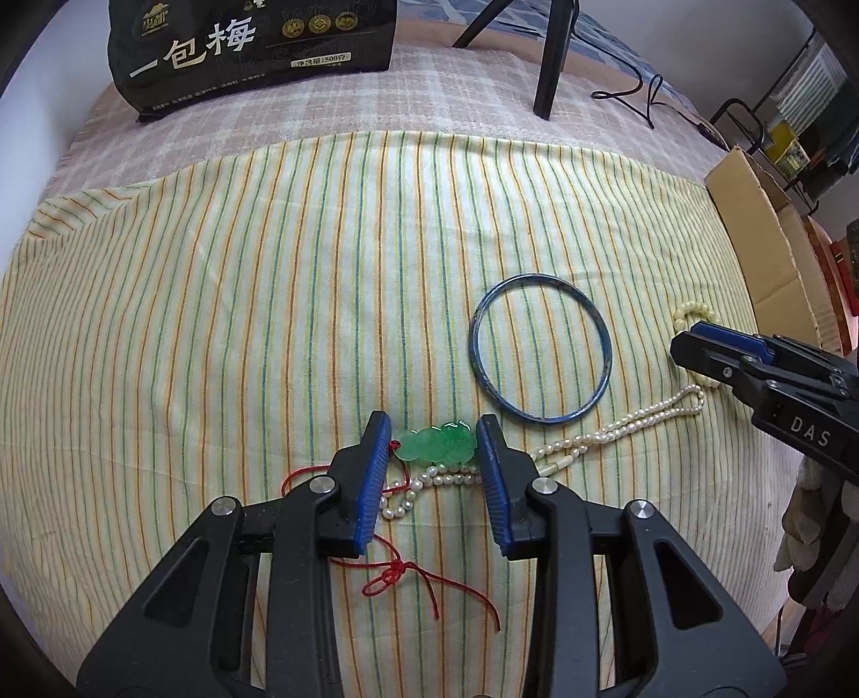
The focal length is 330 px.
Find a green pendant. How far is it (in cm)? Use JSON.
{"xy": [451, 442], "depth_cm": 11.8}
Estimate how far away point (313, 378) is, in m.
0.119
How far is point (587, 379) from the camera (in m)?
0.137
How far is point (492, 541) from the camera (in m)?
0.110
